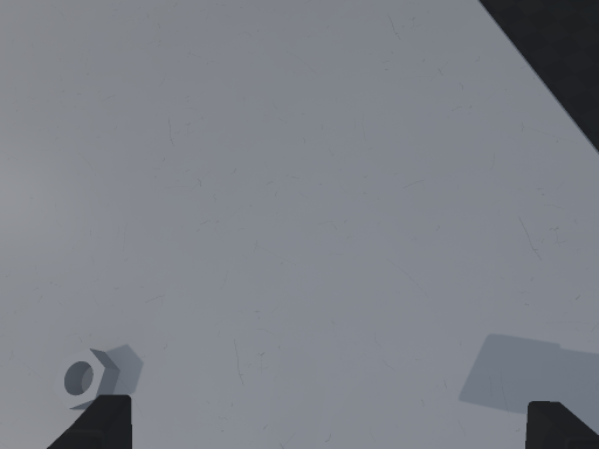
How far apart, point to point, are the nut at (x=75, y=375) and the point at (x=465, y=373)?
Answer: Approx. 192 mm.
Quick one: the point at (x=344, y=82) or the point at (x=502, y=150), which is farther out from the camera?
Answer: The point at (x=344, y=82).
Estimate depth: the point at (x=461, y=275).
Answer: Approx. 229 mm.
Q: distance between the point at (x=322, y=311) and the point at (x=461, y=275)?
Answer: Approx. 68 mm.
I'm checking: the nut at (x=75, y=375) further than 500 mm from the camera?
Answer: No.
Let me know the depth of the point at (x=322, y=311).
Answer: Approx. 238 mm.
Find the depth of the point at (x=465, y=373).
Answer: Approx. 212 mm.
